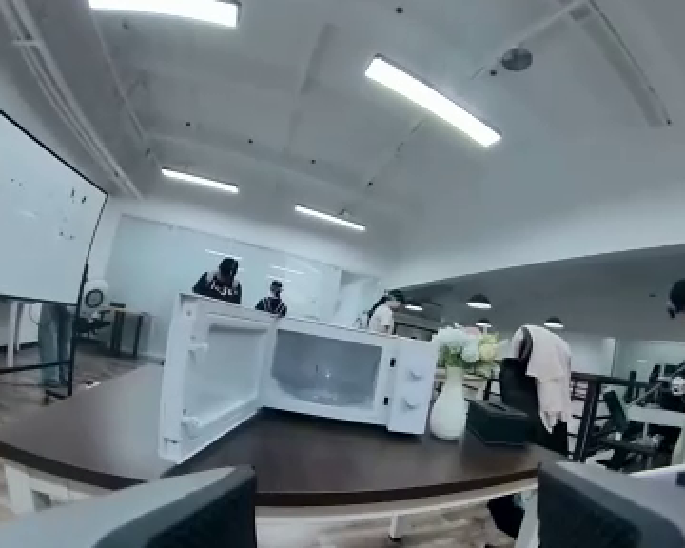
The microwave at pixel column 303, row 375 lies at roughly 0.7 m from the camera.
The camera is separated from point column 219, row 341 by 0.5 m.
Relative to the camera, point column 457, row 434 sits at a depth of 0.6 m.
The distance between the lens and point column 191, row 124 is 4.5 m.
